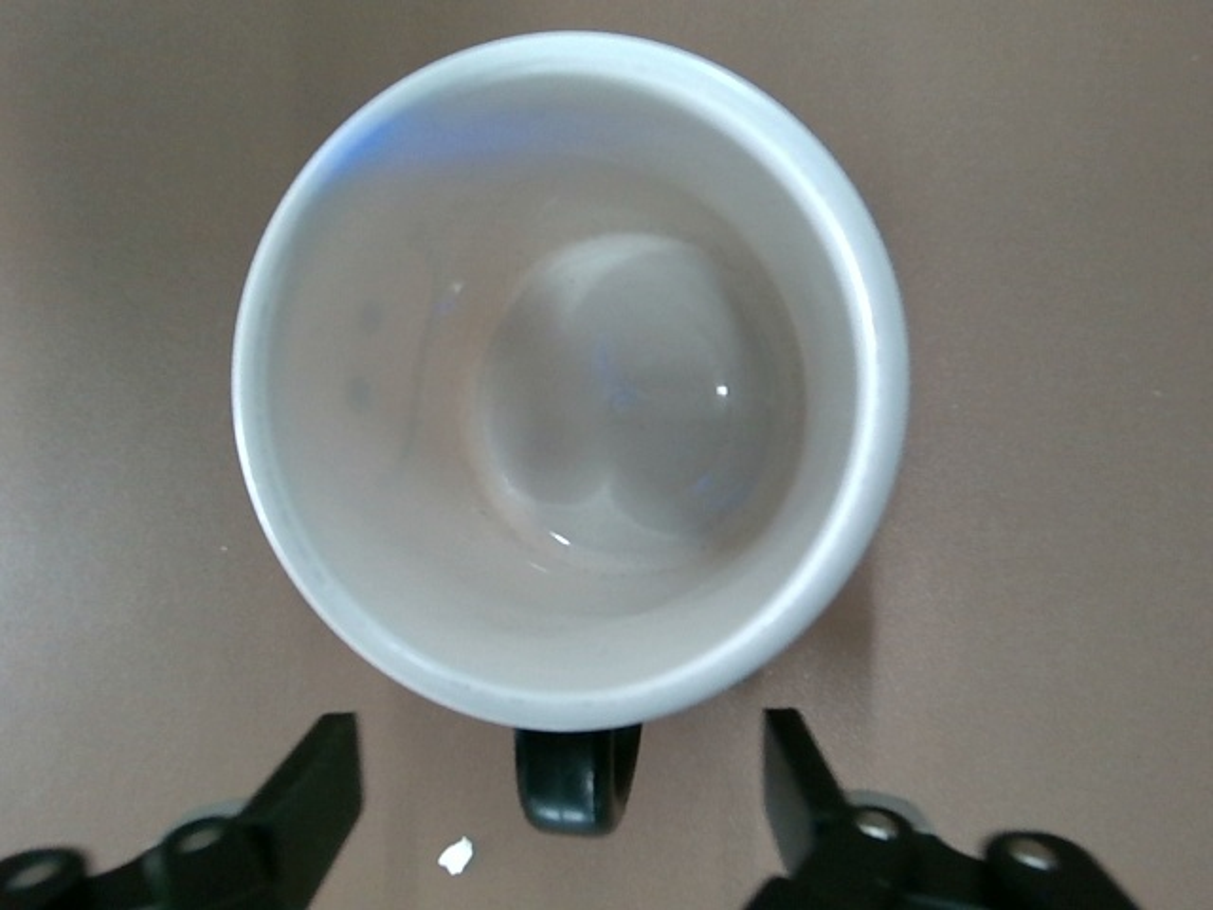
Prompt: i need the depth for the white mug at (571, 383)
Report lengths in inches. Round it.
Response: The camera is 7 in from the white mug at (571, 383).

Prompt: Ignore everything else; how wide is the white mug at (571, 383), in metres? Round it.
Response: Roughly 0.09 m.

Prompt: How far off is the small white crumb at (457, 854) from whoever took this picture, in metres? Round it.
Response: The small white crumb at (457, 854) sits about 0.19 m away.

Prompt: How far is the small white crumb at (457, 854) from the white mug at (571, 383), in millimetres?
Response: ~129 mm

